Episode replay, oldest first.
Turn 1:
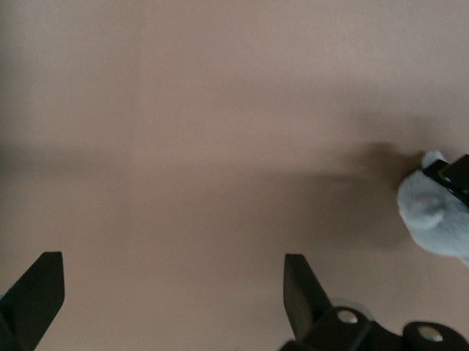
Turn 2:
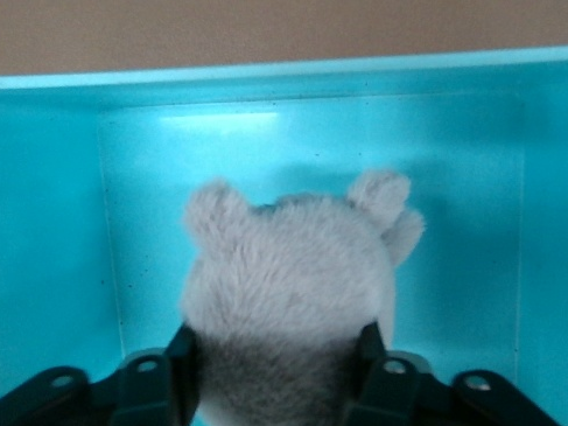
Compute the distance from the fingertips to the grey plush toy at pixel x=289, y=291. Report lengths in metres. About 0.04 m.
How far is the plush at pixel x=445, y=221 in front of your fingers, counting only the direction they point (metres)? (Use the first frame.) About 0.17 m.
